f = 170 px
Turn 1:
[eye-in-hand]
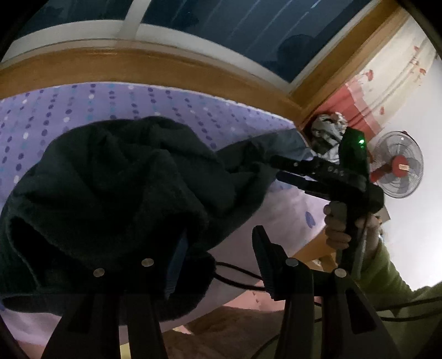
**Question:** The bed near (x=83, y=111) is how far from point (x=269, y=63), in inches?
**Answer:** 22.8 inches

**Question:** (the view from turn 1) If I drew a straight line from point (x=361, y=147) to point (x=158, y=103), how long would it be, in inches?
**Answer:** 13.9 inches

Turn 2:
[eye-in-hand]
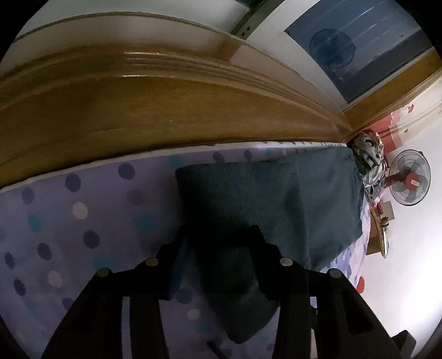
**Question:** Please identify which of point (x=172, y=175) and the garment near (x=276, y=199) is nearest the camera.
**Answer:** point (x=172, y=175)

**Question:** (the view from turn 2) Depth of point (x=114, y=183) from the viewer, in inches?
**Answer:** 4.1 inches

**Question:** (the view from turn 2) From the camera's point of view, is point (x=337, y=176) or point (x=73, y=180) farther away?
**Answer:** point (x=337, y=176)

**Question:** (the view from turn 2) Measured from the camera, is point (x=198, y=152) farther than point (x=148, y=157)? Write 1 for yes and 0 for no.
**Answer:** 1

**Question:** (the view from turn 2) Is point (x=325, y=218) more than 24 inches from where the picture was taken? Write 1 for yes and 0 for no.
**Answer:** 0

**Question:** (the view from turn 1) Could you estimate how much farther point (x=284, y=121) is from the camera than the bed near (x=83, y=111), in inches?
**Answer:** 16.6 inches

